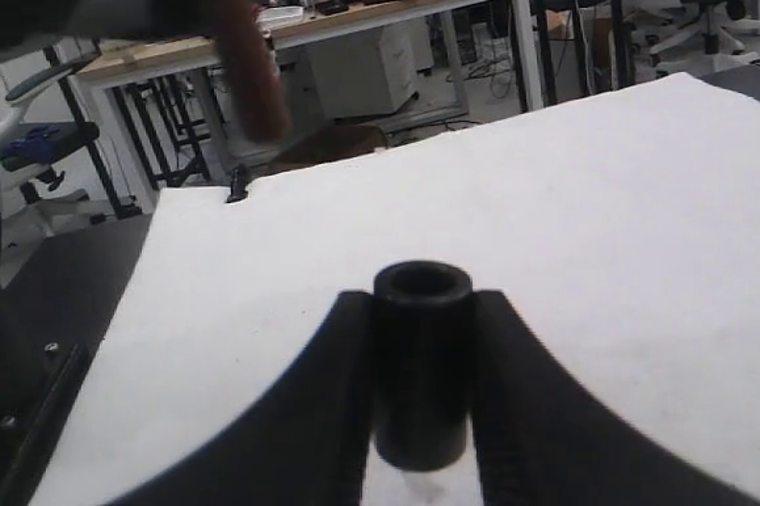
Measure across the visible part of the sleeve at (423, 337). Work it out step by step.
Physical span: about 3.6 cm
Endpoints: (423, 260), (423, 472)
Span in pixels = 472 - 260 = 212 px
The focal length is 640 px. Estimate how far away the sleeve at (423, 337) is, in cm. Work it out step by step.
Depth = focal length * physical span / span in pixels = 640 * 3.6 / 212 = 10.9 cm
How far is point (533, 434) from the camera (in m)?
0.07
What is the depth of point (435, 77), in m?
3.79
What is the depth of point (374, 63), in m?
3.24
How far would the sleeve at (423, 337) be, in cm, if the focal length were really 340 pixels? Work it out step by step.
Depth = focal length * physical span / span in pixels = 340 * 3.6 / 212 = 5.8 cm
